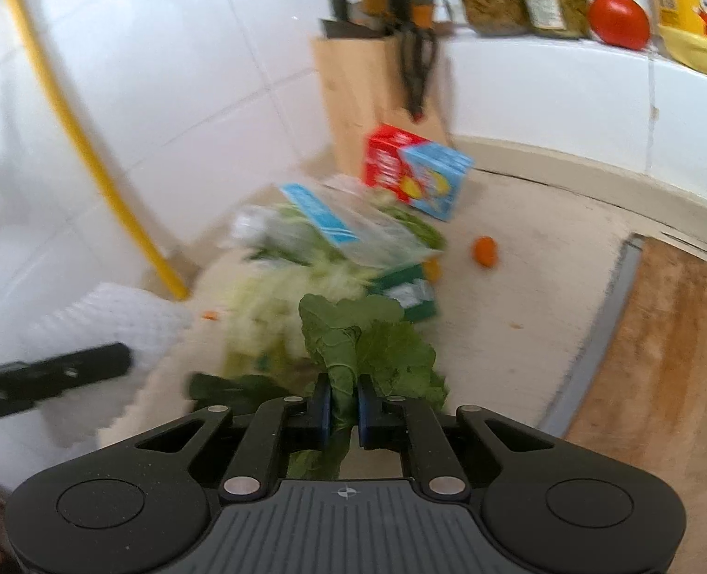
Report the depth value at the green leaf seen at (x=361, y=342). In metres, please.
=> 0.135 m
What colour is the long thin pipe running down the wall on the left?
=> The pipe is yellow.
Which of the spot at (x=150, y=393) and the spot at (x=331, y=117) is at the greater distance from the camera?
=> the spot at (x=331, y=117)
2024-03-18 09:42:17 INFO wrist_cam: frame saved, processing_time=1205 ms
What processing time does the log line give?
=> 1205 ms
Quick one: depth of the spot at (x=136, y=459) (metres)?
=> 0.054 m
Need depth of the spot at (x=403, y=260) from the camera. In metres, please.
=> 0.229 m
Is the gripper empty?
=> No, it's holding a leaf
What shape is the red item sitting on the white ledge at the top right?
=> Roughly round
